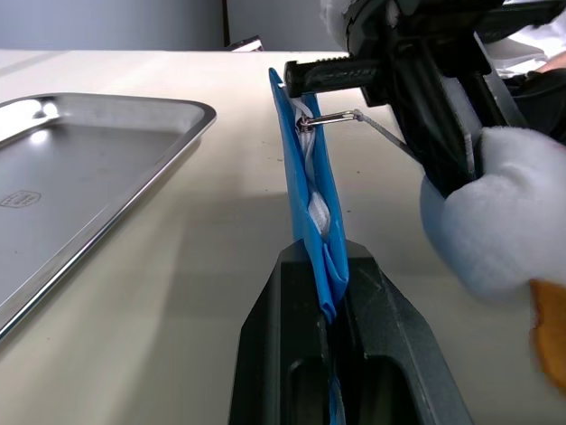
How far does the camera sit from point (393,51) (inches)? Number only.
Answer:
5.0
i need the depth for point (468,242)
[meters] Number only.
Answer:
0.090
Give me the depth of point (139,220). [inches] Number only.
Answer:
9.0
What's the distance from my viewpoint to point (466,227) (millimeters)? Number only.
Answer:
91
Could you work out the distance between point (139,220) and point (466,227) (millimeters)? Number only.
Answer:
197
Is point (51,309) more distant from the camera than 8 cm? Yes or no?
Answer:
yes
